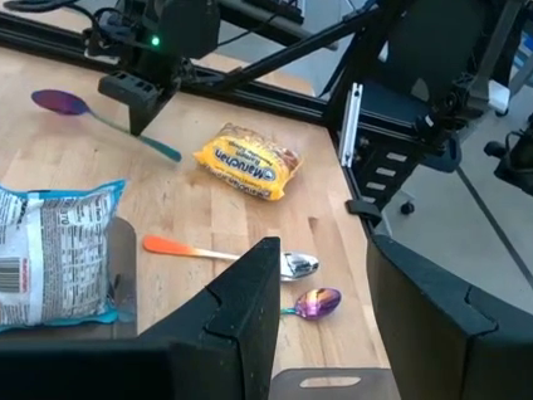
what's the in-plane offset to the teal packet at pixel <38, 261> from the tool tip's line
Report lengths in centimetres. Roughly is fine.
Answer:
19 cm to the left / 11 cm down
